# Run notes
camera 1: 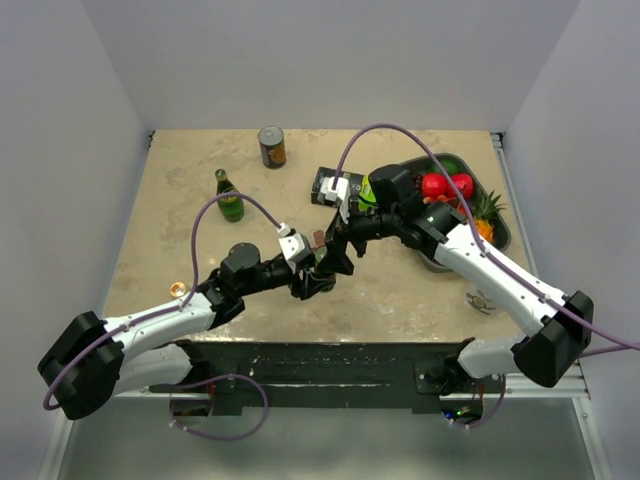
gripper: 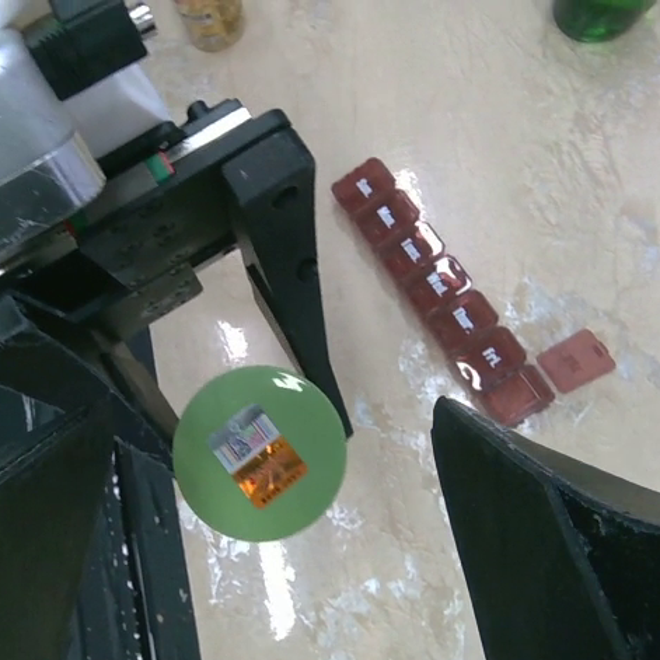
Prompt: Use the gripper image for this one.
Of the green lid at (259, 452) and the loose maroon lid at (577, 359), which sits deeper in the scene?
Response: the loose maroon lid

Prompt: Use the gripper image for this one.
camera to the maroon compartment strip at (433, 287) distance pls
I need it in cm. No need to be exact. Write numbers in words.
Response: thirty-six centimetres

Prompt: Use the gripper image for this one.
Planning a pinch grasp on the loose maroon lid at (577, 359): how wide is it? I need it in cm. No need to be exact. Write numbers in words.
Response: four centimetres

